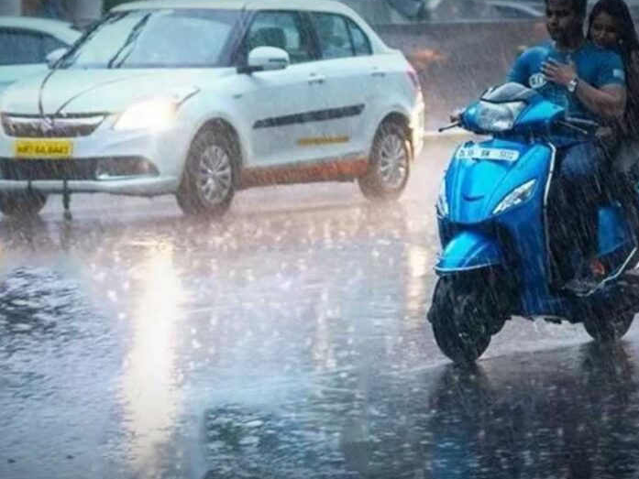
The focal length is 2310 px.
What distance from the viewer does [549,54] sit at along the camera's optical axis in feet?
31.7

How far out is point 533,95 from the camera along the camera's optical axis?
9.36 metres

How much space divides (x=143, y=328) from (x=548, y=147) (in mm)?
2276

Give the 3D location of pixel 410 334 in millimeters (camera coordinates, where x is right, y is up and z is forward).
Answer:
(409, -430, 10450)

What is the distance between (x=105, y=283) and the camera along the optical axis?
1230 cm

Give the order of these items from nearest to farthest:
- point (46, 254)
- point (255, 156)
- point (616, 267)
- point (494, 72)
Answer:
1. point (616, 267)
2. point (46, 254)
3. point (255, 156)
4. point (494, 72)

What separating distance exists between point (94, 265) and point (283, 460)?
573 cm

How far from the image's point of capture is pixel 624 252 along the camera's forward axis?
9.79 m

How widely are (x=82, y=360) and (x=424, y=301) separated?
243 centimetres

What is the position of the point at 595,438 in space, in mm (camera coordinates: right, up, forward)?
(946, -682, 7954)

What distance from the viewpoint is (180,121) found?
51.4ft

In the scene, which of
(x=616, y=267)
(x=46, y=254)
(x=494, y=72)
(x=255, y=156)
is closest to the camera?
(x=616, y=267)

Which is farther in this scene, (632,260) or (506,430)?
(632,260)

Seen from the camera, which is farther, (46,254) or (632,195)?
(46,254)

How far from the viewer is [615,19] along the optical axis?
9.76 metres

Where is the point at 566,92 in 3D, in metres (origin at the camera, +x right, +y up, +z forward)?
(1.03, 0.61, 9.65)

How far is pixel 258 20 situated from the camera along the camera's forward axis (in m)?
16.9

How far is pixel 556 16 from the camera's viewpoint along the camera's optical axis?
9644mm

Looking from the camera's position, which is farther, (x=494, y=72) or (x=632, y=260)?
(x=494, y=72)

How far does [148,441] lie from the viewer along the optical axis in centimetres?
789

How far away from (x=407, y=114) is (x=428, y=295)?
250 inches

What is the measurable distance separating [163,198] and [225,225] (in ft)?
7.81

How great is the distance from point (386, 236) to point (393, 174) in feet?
10.0
